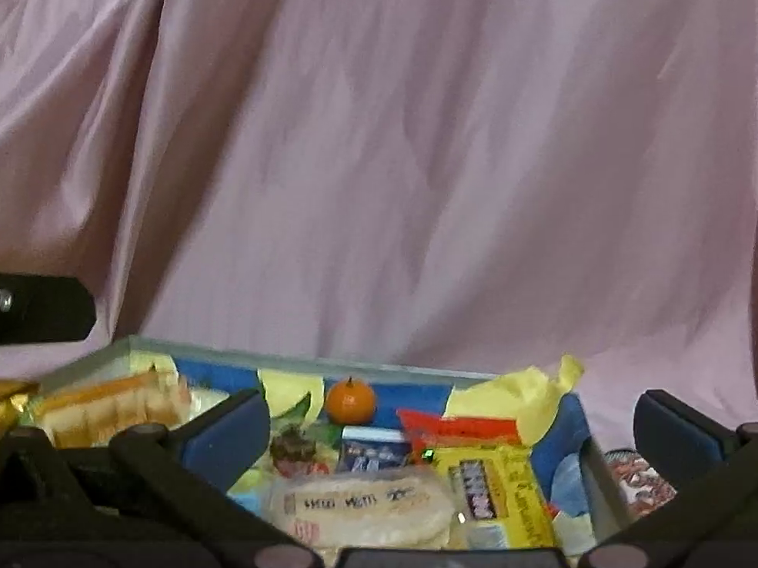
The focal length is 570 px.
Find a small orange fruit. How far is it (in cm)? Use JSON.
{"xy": [351, 401], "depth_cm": 37.4}
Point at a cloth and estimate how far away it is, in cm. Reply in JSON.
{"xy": [475, 48], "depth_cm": 41.9}
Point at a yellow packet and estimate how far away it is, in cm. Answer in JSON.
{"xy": [492, 481], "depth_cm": 25.8}
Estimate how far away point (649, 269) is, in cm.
49.8
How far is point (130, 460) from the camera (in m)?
0.072
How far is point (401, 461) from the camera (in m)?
0.319
